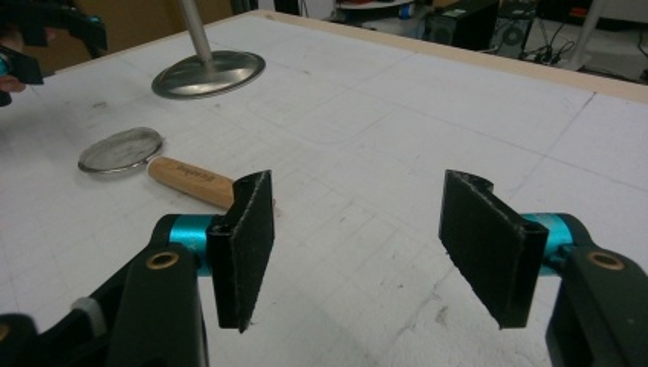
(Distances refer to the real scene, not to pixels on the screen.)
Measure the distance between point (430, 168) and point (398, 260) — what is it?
88 mm

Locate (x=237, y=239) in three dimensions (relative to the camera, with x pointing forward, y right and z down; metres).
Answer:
(0.072, -0.018, 0.012)

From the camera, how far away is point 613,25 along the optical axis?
2.08 m

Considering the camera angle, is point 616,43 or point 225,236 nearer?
point 225,236

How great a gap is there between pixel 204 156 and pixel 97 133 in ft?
0.48

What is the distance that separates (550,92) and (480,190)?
30.7 centimetres

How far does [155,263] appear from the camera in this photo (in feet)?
0.22

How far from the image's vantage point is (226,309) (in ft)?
0.24

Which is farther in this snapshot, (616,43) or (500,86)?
(616,43)

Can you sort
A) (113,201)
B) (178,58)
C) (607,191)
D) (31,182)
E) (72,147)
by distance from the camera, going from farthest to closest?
(178,58)
(72,147)
(31,182)
(113,201)
(607,191)

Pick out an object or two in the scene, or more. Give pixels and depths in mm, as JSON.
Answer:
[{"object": "strainer", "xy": [119, 149], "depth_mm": 317}]

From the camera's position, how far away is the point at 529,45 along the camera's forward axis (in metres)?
1.90

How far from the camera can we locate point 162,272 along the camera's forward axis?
2.47 inches

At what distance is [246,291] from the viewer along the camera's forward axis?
7.6 centimetres

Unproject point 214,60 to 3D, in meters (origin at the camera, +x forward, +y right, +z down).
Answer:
(0.443, -0.145, -0.166)

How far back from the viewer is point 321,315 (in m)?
0.17

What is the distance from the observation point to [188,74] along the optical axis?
42.4cm

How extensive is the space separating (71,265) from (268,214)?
19.4 cm
